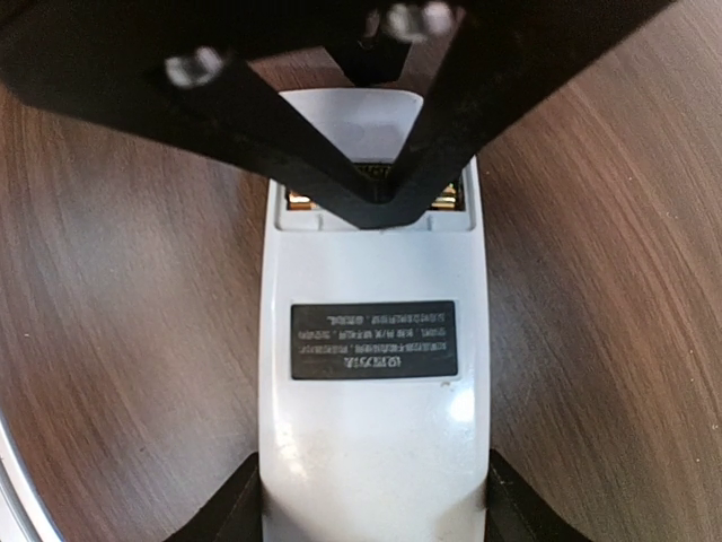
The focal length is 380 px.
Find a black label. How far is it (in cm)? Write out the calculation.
Pixel: (375, 339)
Endpoints: (292, 343), (455, 338)
Size in the image = sqrt((455 - 292)**2 + (343 - 338)**2) = 163 px
Physical size ~ 3.6 cm
Depth = focal length * physical size / size in the image = 380 * 3.6 / 163 = 8.4 cm
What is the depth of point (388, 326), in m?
0.083
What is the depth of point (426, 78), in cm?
12.1
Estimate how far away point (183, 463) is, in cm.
9.2
